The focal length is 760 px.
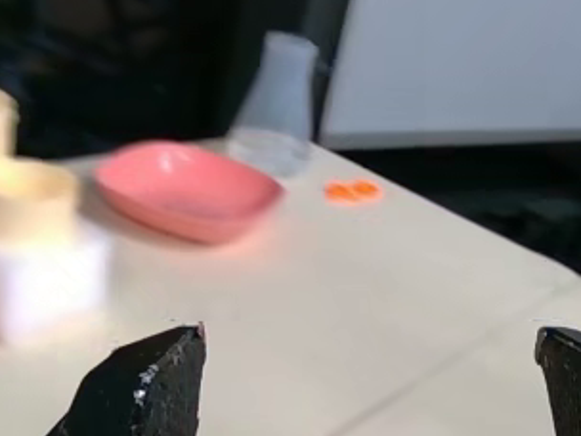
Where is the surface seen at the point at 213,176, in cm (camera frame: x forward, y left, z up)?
(70.2, 7.0, 3.6)

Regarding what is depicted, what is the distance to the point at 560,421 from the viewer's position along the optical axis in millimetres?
94

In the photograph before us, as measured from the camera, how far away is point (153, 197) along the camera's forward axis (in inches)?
26.04

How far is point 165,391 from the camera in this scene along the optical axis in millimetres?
82

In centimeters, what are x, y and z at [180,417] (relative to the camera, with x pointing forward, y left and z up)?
(8.8, 1.3, -2.4)

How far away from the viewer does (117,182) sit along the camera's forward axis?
641mm

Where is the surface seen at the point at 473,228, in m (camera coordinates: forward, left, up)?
(0.794, -0.192, -0.012)

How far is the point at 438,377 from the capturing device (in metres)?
0.51

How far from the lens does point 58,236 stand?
0.46 metres

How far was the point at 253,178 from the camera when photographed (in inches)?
27.62

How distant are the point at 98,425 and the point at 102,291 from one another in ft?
1.43

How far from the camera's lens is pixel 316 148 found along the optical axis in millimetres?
887

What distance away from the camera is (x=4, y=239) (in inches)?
17.42

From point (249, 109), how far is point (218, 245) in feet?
0.70
